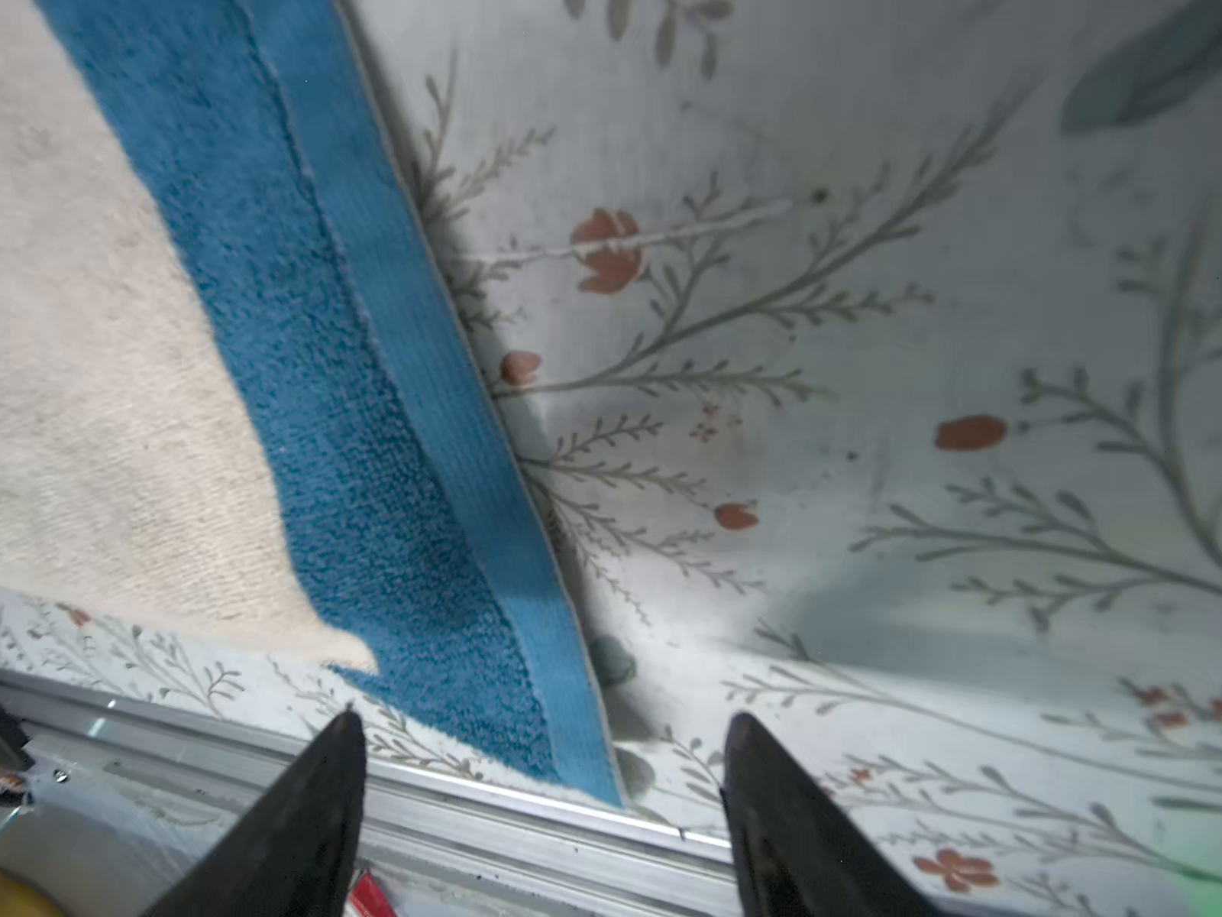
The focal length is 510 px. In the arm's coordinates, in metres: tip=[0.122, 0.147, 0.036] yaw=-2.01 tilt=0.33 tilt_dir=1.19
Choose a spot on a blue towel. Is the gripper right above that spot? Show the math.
Blue towel: pixel (228, 84)
Spot straight below the gripper: (572, 649)
Offset right in the picture ≈ -0.062 m
Offset up in the picture ≈ 0.098 m
Picture right, in the arm's axes = (cos(yaw), sin(yaw)) = (cos(-2.01), sin(-2.01)) = (-0.425, -0.905)
Picture up, in the arm's axes = (-sin(yaw), cos(yaw)) = (0.905, -0.425)
Move = offset right * picture right + offset up * picture up = -0.062 * (-0.425, -0.905) + 0.098 * (0.905, -0.425) = (0.115, 0.014) m
Target = tip + move = (0.122, 0.147) + (0.115, 0.014) = (0.237, 0.161) m
Distance to move = sqrt(0.115^2 + 0.014^2) = 0.116 m
Lined up (within 0.02 m)? 0.116 >= 0.02, so no
